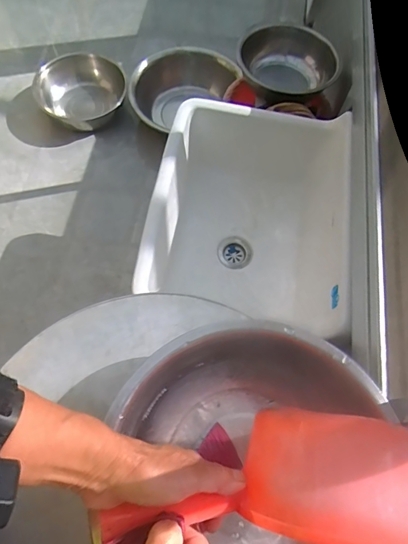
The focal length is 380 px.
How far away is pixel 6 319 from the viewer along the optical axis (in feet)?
3.763

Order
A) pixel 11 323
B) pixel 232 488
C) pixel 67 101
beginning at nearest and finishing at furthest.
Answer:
1. pixel 232 488
2. pixel 11 323
3. pixel 67 101

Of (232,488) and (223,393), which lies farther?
(223,393)

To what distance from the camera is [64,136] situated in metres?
1.385

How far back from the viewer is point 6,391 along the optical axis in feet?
0.873

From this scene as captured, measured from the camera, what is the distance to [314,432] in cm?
30.1

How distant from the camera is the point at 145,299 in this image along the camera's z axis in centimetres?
58.4

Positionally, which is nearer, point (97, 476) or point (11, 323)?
point (97, 476)

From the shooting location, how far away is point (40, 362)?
0.537 m

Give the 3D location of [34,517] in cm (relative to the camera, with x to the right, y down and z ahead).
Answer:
(-20.7, 30.0, 46.7)

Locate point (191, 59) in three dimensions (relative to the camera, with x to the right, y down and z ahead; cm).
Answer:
(-4.9, -81.3, 145.9)

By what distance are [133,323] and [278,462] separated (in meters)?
0.319

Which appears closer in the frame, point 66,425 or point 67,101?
point 66,425

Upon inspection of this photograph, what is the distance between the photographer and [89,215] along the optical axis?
1299 mm

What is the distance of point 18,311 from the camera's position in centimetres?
115.8

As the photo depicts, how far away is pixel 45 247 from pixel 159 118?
76.7 centimetres

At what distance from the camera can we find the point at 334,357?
457mm

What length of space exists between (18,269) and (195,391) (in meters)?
0.905

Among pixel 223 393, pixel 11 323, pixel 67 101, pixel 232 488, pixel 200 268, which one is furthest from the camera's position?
pixel 67 101

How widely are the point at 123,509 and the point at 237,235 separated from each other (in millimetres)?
809

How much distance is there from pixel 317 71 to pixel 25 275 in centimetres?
109.6

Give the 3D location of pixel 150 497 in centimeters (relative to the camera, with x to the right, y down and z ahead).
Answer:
(-4.0, 16.7, 28.3)

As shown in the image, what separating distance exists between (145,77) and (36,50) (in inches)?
19.02
